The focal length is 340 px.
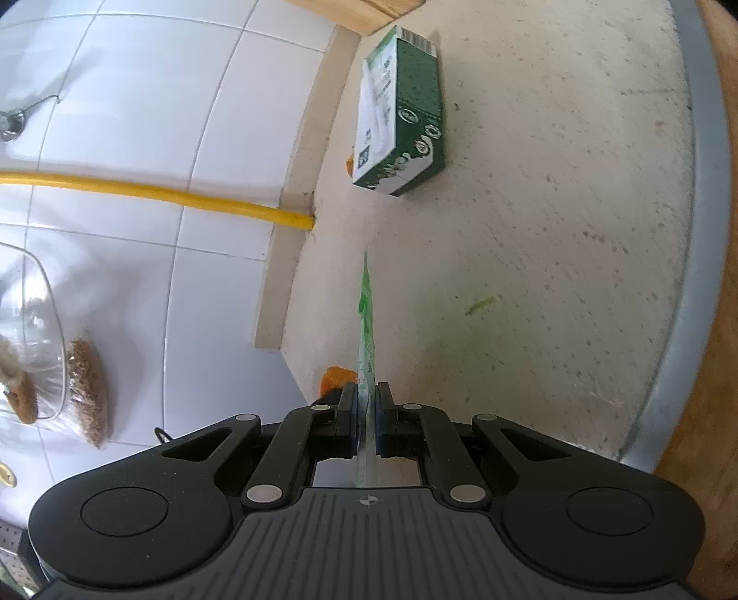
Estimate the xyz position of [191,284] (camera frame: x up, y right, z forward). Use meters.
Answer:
(0.038, -0.243, 0.426)

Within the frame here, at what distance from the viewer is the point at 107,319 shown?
382 mm

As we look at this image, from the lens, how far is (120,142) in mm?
323

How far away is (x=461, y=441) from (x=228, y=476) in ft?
0.18

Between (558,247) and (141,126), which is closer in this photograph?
(558,247)

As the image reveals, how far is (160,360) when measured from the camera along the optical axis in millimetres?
432

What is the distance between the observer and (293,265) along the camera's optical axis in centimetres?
46.1

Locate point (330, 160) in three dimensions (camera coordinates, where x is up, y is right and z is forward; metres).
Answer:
(0.191, -0.047, 0.401)

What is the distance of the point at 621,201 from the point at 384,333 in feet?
0.56

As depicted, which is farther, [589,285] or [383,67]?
[383,67]

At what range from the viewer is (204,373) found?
1.531 ft

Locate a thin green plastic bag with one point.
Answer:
(366, 323)

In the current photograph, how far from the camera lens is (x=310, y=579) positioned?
3.7 cm

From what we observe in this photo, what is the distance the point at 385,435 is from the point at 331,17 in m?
0.48

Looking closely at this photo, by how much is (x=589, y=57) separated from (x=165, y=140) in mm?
460

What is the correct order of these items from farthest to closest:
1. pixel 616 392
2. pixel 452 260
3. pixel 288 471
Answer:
pixel 452 260 → pixel 616 392 → pixel 288 471

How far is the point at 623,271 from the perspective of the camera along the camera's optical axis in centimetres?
9.6

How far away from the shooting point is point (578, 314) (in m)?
0.11
